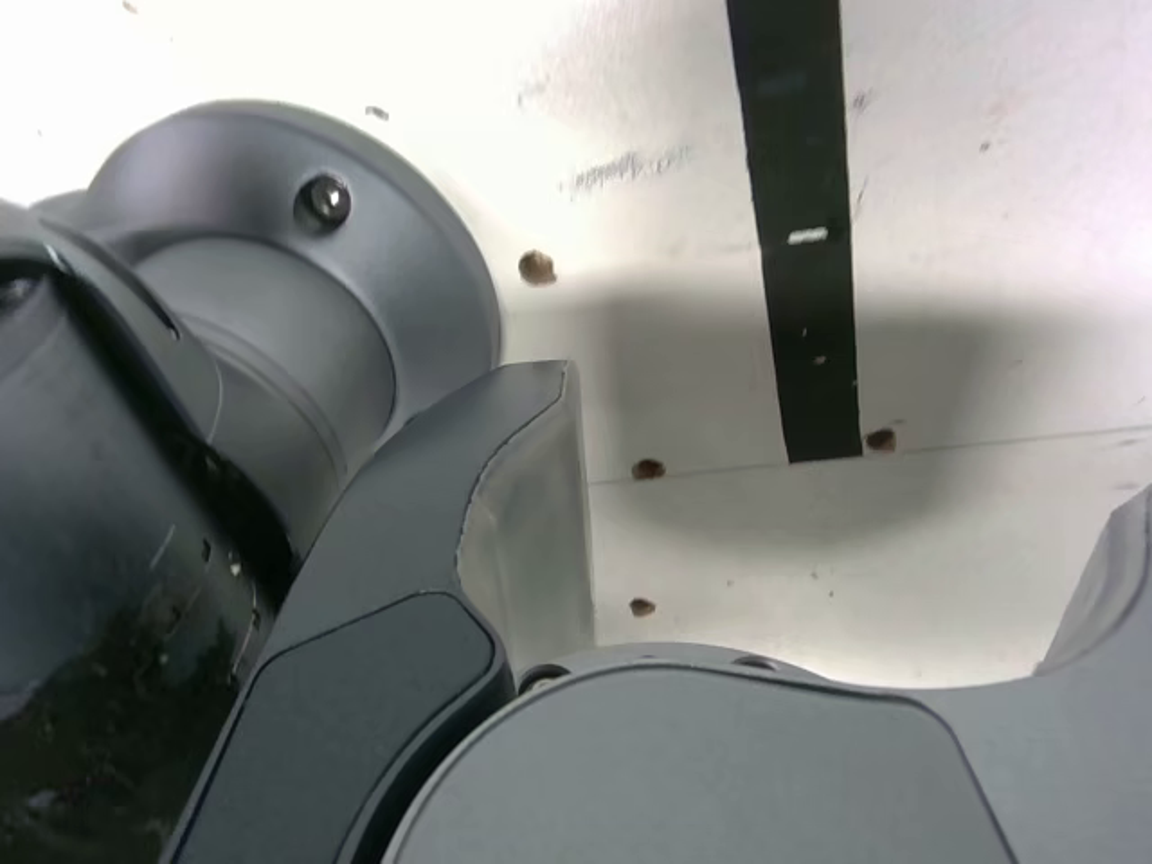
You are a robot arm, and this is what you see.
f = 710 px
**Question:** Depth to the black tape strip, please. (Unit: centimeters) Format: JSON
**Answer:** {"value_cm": 13.3}

